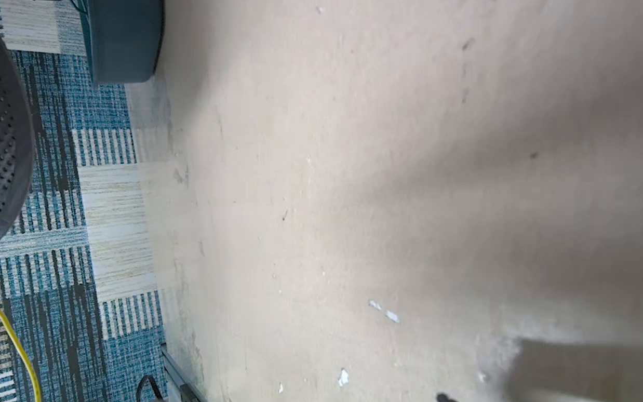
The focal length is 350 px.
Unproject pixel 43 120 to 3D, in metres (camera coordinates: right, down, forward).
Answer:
(-0.530, -0.142, 0.648)

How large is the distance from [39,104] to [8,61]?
612mm

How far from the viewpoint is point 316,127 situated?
158 millimetres

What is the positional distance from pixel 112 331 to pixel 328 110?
719mm

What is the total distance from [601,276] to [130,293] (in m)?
0.777

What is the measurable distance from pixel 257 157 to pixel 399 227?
0.114m

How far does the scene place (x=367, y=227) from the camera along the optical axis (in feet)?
0.451

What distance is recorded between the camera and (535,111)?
0.086m

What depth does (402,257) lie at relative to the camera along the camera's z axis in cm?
12.4

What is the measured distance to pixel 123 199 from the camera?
0.705m

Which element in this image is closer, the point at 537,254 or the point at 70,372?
the point at 537,254

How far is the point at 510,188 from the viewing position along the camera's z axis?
3.62 inches

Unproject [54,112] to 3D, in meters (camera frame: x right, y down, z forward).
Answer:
(-0.517, -0.159, 0.660)

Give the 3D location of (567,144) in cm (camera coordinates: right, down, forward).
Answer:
(5.4, -1.1, 8.1)

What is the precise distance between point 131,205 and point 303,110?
67.2cm

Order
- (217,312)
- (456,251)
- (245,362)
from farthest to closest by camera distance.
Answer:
(217,312), (245,362), (456,251)

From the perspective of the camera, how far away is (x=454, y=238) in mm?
107

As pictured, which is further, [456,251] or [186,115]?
[186,115]

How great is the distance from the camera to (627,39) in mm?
72

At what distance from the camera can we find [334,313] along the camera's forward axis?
0.163 m

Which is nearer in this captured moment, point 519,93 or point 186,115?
point 519,93

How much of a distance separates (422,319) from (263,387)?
0.578 feet

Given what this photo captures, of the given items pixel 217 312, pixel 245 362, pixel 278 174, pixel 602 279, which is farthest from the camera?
pixel 217 312
